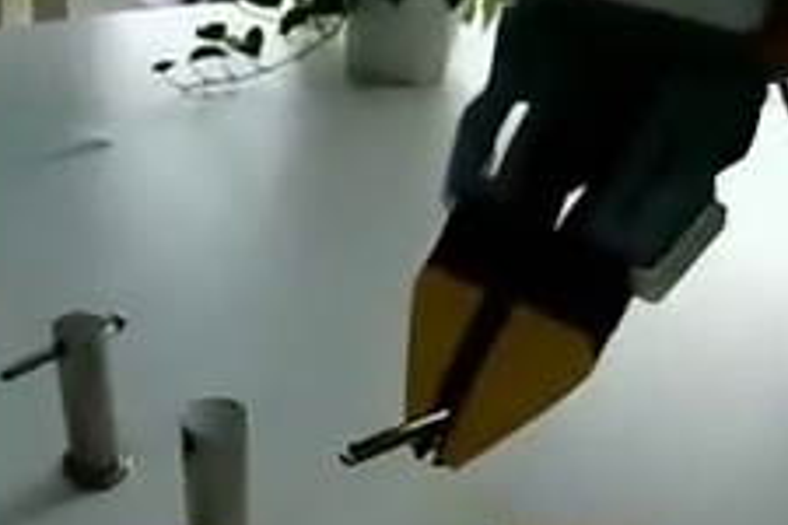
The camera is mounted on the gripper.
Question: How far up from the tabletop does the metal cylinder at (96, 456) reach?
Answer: It's 0.066 m tall.

